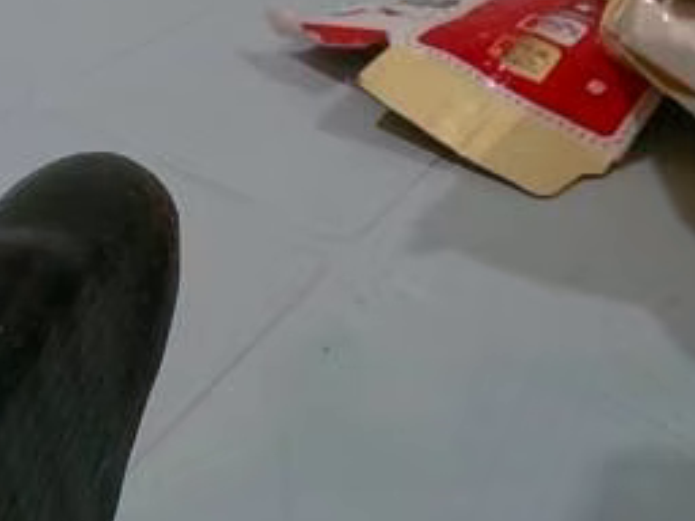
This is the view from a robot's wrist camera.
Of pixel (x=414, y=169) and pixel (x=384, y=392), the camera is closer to pixel (x=384, y=392).
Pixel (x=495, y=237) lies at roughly 11.6 inches from the camera.
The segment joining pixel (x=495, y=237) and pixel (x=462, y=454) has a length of 3.2 inches.
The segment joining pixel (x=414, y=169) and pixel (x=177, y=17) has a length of 4.7 inches.
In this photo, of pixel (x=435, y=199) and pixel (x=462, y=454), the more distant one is pixel (x=435, y=199).
